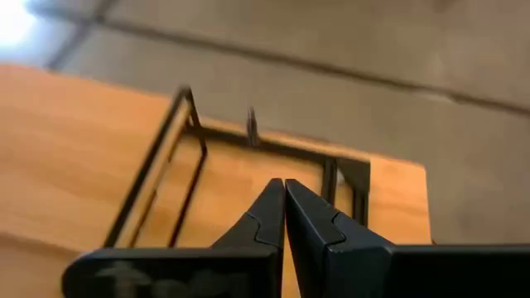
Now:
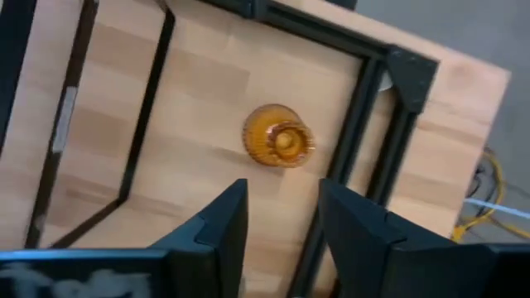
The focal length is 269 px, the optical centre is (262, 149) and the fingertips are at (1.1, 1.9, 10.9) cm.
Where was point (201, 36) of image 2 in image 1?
[223, 162]
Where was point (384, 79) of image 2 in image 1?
[338, 175]
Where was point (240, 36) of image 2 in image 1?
[246, 159]
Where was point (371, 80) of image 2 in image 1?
[330, 177]
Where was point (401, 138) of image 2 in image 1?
[360, 211]
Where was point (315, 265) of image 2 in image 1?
out of view
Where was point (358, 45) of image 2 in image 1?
[317, 157]
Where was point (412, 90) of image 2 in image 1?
[358, 180]
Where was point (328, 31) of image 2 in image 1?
[299, 150]
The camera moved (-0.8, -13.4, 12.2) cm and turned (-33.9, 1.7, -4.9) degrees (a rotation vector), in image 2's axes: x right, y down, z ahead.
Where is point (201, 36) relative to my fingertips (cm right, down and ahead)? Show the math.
In image 1: (223, 162)
Lens distortion: small
With the camera's turn undone = (223, 162) rotated by (33.9, -1.7, 4.9) degrees = (214, -19)
Disparity in y = -19 − 36 = -55 px
Pixels from centre = -19 − 149 = -168 px
Depth = (focal length × move down − pixels from centre × move ahead) / disparity = (269 × (-13.4) − (-168) × 12.2) / (-55) = (-3604.6 − (-2049.6)) / (-55) = -1555 / (-55) = 28.3 cm
Right of the camera = (x − centre x) × depth / focal length = (201 − 262) × 28.3 / 269 = -6.4 cm
Down from the camera = (y − centre y) × depth / focal length = (36 − 149) × 28.3 / 269 = -11.9 cm
From the fingertips = (right, down, depth) − fingertips = (-6.4, -11.9, 28.3) − (1.1, 1.9, 10.9) = (-7.5, -13.8, 17.4) cm
Between the fingers? no
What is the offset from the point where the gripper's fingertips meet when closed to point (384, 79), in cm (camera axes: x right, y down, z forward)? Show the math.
In image 1: (338, 175)
Lens distortion: small
With the camera's turn undone = (338, 175) rotated by (33.9, -1.7, 4.9) degrees = (343, 12)
Disparity in y = 12 − 79 = -67 px
Pixels from centre = 12 − 149 = -137 px
Depth = (focal length × move down − pixels from centre × move ahead) / disparity = (269 × (-13.4) − (-137) × 12.2) / (-67) = (-3604.6 − (-1671.4)) / (-67) = -1933.2 / (-67) = 28.9 cm
Right of the camera ≈ 13.2 cm
Down from the camera ≈ -7.6 cm
From the fingertips = (right, down, depth) − fingertips = (13.2, -7.6, 28.9) − (1.1, 1.9, 10.9) = (12.1, -9.5, 18.0) cm
Between the fingers? no
